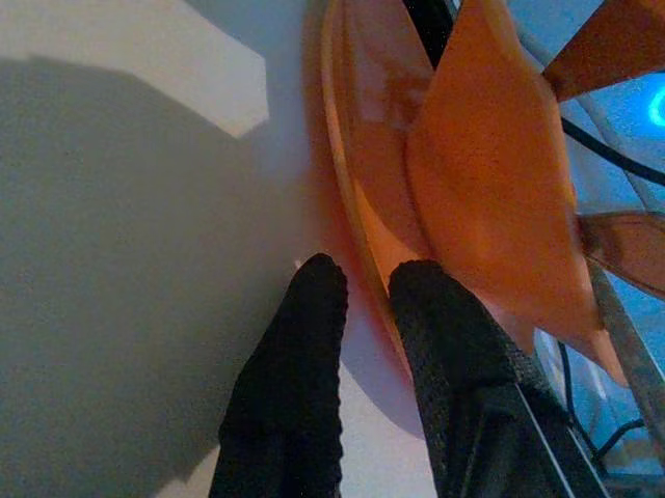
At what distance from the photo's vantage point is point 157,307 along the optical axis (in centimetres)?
7.8

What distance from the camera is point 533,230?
0.112 metres

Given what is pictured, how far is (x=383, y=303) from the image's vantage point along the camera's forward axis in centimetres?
10.2

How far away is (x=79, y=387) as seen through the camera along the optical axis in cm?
6.5

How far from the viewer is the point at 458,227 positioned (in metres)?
0.137

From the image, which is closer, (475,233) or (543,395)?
(543,395)

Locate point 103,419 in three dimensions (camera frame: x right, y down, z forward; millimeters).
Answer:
(-38, 28, 66)

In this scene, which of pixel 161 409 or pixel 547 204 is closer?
pixel 161 409

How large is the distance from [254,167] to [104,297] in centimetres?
5.0

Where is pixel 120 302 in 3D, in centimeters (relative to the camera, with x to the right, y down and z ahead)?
(-3.9, 1.0, 7.4)

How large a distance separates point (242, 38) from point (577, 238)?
0.107 m

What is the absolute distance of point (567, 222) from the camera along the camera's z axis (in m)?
0.104

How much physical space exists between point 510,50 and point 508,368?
0.084 meters

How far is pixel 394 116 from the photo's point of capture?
16.5cm

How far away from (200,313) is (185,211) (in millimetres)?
22

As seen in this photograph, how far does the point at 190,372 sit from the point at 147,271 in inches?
0.82

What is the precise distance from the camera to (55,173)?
7.2 centimetres

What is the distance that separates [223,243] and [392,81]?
0.110 m

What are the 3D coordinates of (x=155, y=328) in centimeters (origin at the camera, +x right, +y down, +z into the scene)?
(-3.3, 1.5, 7.6)

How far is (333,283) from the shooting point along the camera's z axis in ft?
0.280

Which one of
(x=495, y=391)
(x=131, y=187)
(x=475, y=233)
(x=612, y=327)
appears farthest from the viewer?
(x=475, y=233)

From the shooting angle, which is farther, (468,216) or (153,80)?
(468,216)

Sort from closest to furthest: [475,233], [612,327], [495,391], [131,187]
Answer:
1. [495,391]
2. [131,187]
3. [612,327]
4. [475,233]
